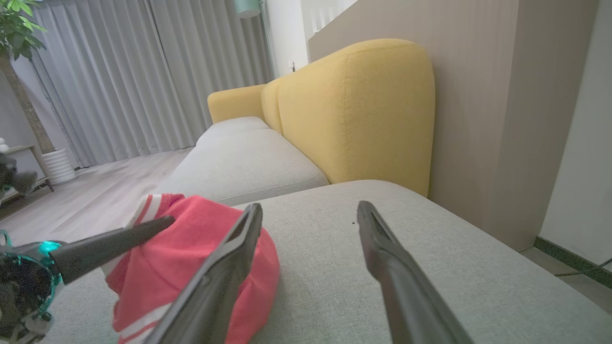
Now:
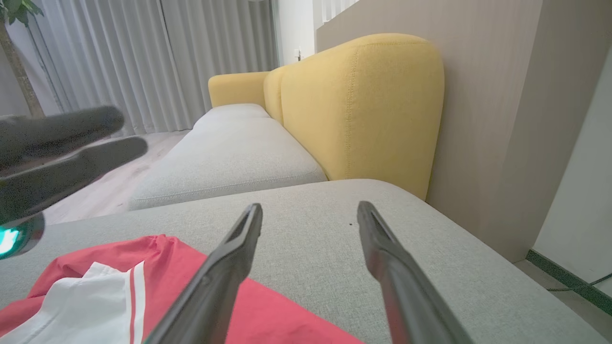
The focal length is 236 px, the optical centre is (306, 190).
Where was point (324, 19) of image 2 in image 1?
[314, 29]
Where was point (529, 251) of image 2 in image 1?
[536, 238]
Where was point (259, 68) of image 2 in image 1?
[255, 82]
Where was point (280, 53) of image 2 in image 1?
[275, 66]
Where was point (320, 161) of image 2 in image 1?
[320, 166]
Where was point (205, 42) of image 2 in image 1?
[201, 61]
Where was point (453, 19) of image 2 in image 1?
[437, 20]
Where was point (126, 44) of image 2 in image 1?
[126, 69]
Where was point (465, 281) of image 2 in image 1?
[465, 267]
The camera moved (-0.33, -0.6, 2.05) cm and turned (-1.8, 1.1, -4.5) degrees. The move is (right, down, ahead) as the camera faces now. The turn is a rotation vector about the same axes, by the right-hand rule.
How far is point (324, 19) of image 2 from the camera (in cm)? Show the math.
Same point in image 1: (314, 29)
Lens distortion: small
Corrected for the turn = (314, 29) rotated by (1.8, -1.1, 4.5) degrees = (323, 19)
Shift in x = 323 − 324 = -1 px, too small to triangulate
Estimated depth ≈ 157.9 cm
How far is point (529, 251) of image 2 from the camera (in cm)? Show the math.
Same point in image 1: (536, 238)
Lens distortion: too large to triangulate
Estimated depth ≈ 72.1 cm
